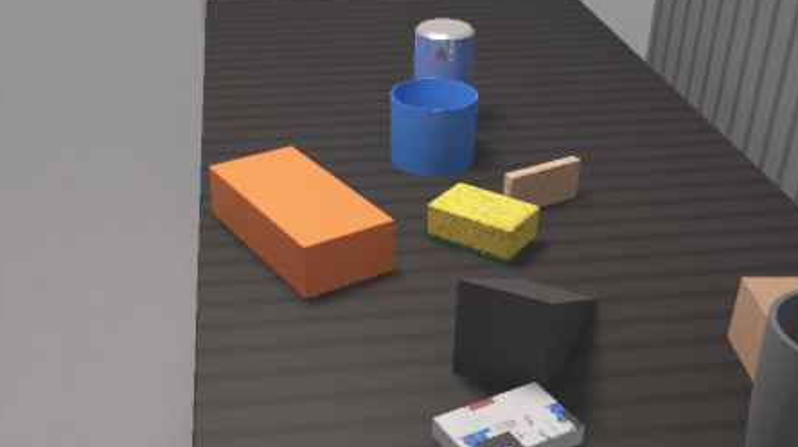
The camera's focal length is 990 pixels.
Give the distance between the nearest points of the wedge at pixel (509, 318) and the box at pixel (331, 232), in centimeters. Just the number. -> 11
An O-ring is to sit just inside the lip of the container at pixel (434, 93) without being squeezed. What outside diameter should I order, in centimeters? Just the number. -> 9
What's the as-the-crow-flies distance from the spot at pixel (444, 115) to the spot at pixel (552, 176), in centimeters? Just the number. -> 13
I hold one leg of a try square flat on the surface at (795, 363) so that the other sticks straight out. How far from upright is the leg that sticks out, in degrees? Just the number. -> 90
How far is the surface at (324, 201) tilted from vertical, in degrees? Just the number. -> 90
